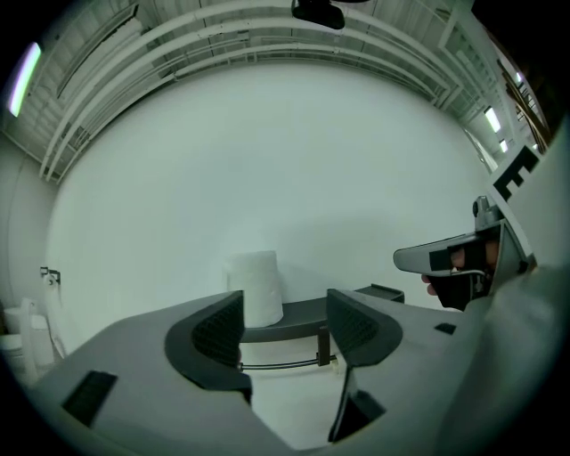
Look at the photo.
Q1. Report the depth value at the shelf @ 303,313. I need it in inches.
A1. Approx. 8 inches.

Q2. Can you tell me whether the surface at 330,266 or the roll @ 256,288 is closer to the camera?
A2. The roll @ 256,288.

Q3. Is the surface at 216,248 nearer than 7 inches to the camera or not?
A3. No.

